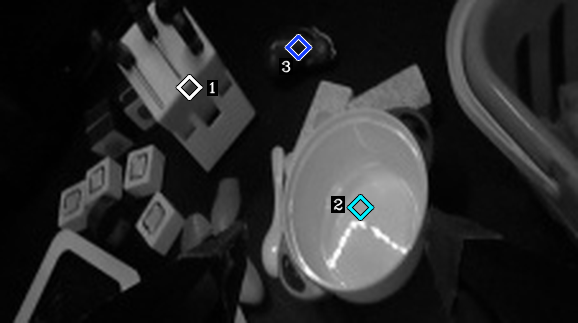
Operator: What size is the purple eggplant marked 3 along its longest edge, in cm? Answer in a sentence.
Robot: I make the purple eggplant marked 3 about 7.3 centimeters.
